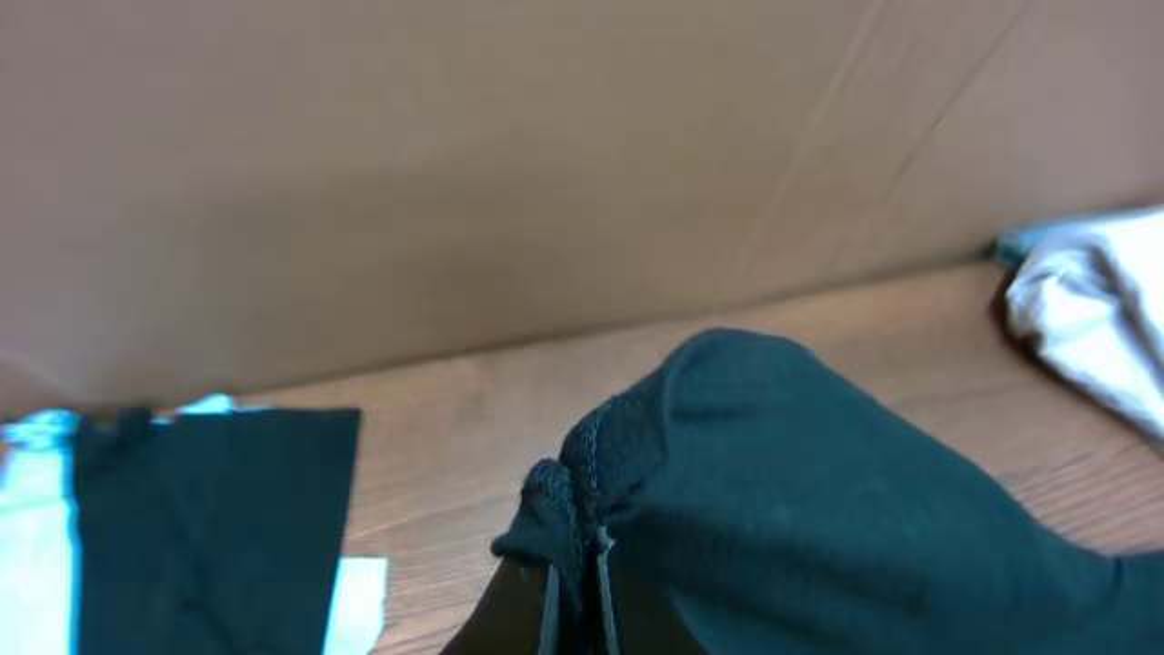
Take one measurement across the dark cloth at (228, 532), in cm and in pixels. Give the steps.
True span ≈ 22.6 cm
Endpoints: (79, 532), (341, 532)
Span in pixels = 341 − 79 = 262 px
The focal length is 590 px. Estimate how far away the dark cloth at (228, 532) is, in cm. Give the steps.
Depth = focal length × true span ÷ span in pixels = 590 × 22.6 ÷ 262 = 50.9 cm
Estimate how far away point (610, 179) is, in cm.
46.4
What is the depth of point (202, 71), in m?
0.315
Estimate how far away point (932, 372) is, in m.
0.665
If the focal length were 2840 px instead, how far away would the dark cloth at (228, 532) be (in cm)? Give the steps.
Depth = focal length × true span ÷ span in pixels = 2840 × 22.6 ÷ 262 = 245.0 cm
